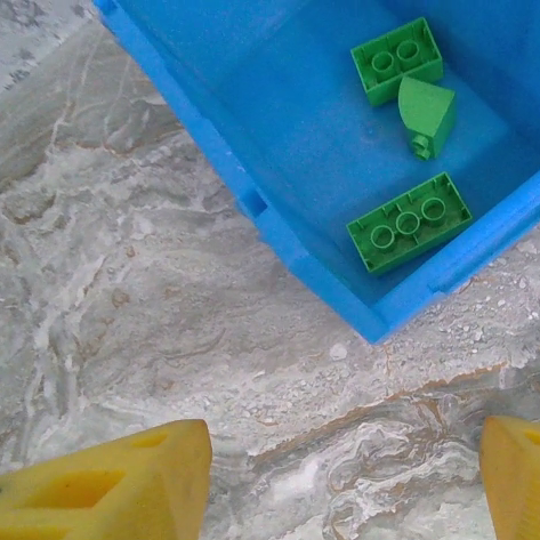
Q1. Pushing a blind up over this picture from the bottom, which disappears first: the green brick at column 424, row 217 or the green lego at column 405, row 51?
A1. the green brick

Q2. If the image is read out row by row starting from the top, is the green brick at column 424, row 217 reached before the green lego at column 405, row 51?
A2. no

